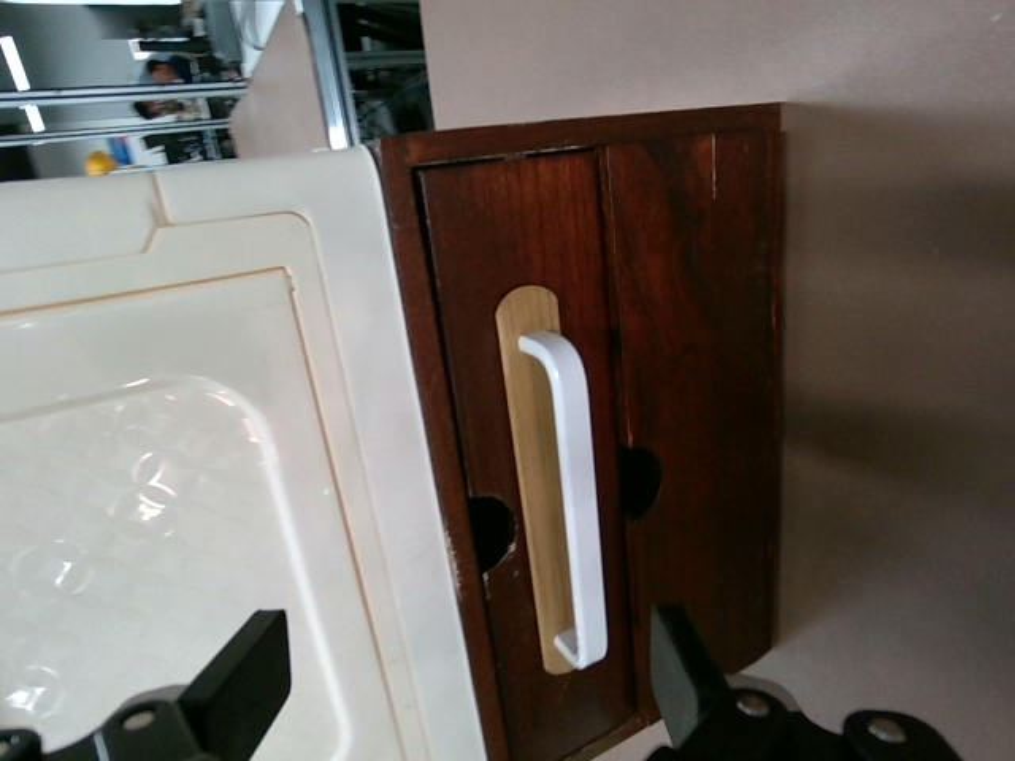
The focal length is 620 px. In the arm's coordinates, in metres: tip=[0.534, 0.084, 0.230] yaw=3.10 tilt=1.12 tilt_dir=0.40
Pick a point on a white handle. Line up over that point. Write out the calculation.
White handle: at (582, 646)
Going straight down, the gripper lands at: (968, 369)
Gap right in the picture ~ -0.041 m
Gap up in the picture ~ -0.128 m
Picture right, in the arm's axes = (cos(yaw), sin(yaw)) = (cos(3.10), sin(3.10)) = (-0.999, 0.042)
Picture up, in the arm's axes = (-sin(yaw), cos(yaw)) = (-0.042, -0.999)
Move = gap right * picture right + gap up * picture up = -0.041 * (-0.999, 0.042) + (-0.128) * (-0.042, -0.999) = (0.046, 0.126) m
New position = tip + move = (0.534, 0.084) + (0.046, 0.126) = (0.580, 0.210) m
Length of the move = sqrt(0.046**2 + 0.126**2) = 0.134 m
Lined up already (within 0.02 m)? 0.134 >= 0.02, so no
